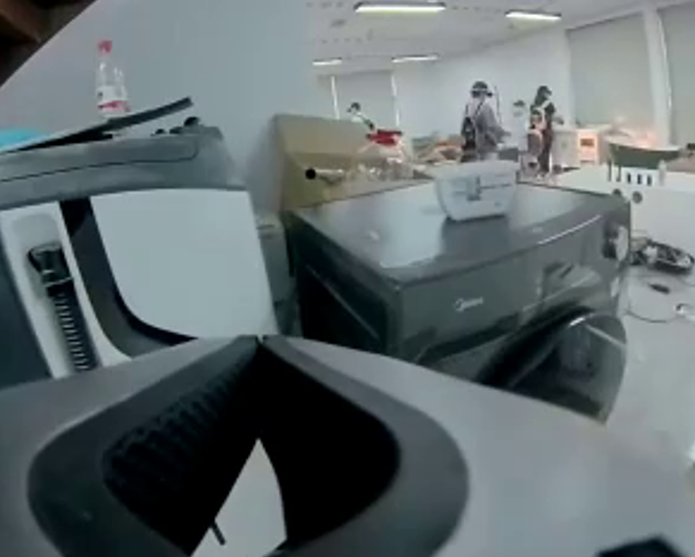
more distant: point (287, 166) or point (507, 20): Point (507, 20).
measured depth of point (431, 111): 500 cm.
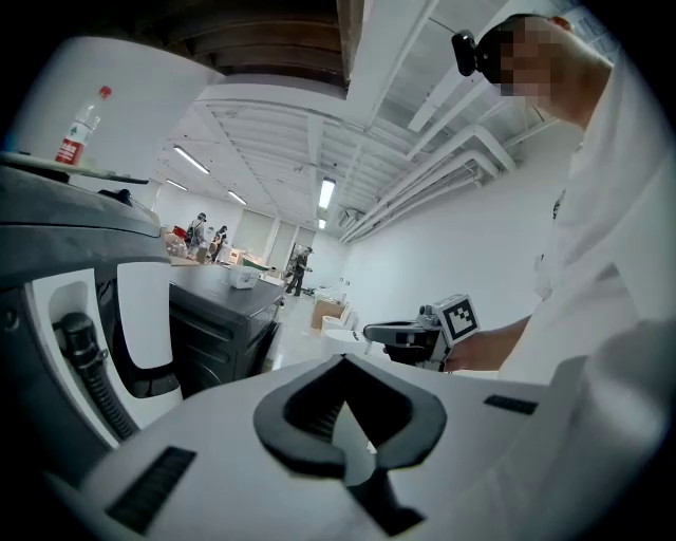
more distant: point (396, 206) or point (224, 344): Point (396, 206).
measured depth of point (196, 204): 401 cm.
